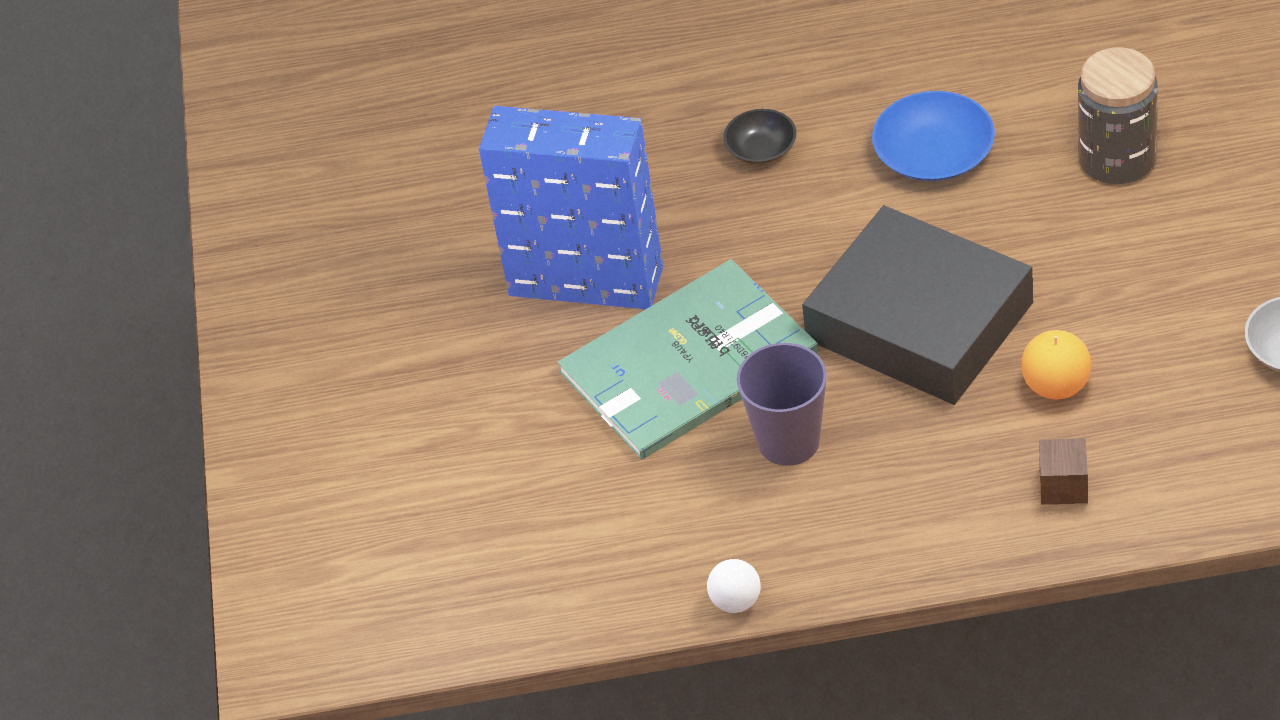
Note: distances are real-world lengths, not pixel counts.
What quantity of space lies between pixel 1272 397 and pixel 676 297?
1.981 ft

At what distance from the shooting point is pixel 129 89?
4.592 m

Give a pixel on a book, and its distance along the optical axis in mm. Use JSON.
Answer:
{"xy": [679, 358], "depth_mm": 3265}

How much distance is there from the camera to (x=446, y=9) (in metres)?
3.655

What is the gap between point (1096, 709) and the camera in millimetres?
3751

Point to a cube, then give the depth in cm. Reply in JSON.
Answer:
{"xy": [1063, 471], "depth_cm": 308.5}

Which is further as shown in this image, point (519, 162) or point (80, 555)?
point (80, 555)

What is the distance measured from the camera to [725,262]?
3.342m

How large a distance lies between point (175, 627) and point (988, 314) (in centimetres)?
124.1

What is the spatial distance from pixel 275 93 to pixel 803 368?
0.769m

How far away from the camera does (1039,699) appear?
3.768 m

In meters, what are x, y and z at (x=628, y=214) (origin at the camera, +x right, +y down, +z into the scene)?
(-0.011, -0.144, 3.225)

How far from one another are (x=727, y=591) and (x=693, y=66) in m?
0.743

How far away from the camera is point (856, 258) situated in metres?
3.272

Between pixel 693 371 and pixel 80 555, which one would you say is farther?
pixel 80 555

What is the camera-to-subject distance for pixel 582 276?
3.314 meters

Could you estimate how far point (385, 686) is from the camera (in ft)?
10.043

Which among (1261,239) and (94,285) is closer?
(1261,239)

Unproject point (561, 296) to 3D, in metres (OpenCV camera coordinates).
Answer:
(-0.080, -0.065, 3.345)
